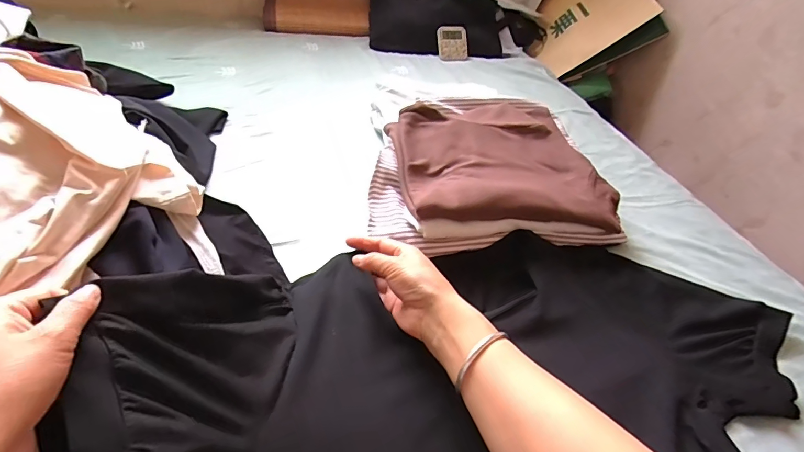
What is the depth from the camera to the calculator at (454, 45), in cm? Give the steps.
Edge pixels: (452, 26), (452, 61)
Actual span across the line of sight ≈ 8.8 cm
Apparent span = 61 − 26 = 35 px
Focal length ≈ 410 px
Depth = focal length × actual span ÷ apparent span = 410 × 8.8 ÷ 35 = 103.1 cm
